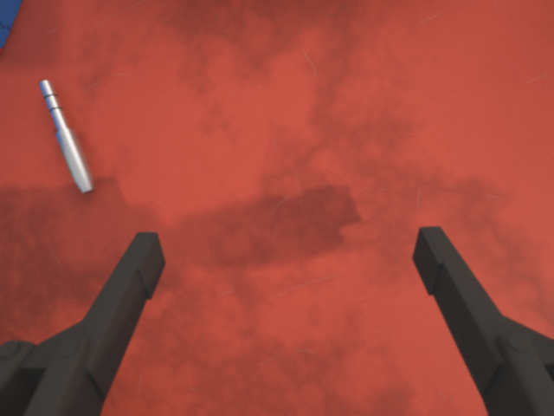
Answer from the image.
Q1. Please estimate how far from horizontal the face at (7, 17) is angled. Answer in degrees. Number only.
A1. 79

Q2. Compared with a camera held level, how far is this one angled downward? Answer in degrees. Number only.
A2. 80

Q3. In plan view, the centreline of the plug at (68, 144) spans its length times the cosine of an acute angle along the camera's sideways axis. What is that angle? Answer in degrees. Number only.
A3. 66

